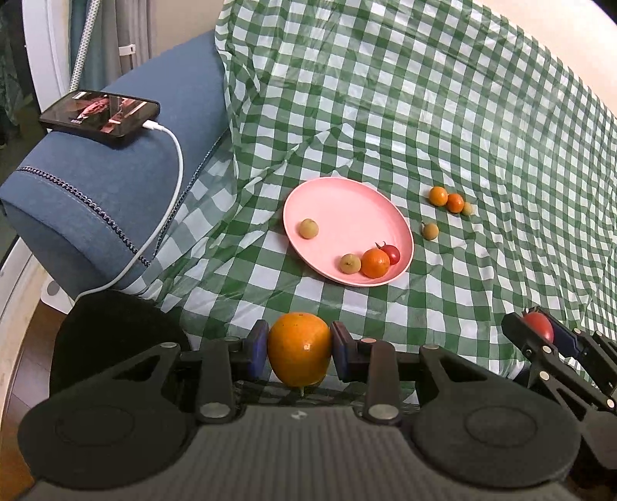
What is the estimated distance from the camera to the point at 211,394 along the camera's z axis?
0.213 ft

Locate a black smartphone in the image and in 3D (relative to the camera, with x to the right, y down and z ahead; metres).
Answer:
[99,113], at (-0.217, -0.156, 0.223)

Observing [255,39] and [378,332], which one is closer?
[378,332]

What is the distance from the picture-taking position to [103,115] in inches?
8.78

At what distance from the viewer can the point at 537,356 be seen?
0.13 m

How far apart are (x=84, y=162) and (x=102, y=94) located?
0.391 ft

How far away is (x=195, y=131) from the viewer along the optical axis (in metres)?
0.34

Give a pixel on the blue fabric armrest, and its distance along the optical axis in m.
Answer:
(116, 185), 0.221 m

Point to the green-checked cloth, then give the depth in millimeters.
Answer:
[463,116], 576 millimeters

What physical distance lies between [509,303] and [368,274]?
0.29 metres

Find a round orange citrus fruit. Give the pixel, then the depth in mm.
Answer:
(299, 349), 122 mm

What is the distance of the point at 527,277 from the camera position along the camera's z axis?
1.484 ft

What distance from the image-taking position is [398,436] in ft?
0.16

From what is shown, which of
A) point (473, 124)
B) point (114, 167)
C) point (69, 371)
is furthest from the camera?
point (473, 124)

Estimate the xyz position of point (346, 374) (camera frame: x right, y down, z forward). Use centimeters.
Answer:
(1.7, 4.4, 10.0)

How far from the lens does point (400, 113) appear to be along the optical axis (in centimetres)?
58.7

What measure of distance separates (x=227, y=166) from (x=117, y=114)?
197mm

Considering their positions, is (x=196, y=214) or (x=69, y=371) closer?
(x=69, y=371)

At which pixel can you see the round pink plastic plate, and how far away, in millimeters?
(339, 216), 429 millimeters

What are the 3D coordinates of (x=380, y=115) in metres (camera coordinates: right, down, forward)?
(0.184, -0.329, 0.589)

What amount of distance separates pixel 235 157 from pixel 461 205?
0.42 metres

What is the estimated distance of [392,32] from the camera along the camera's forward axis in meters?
0.49
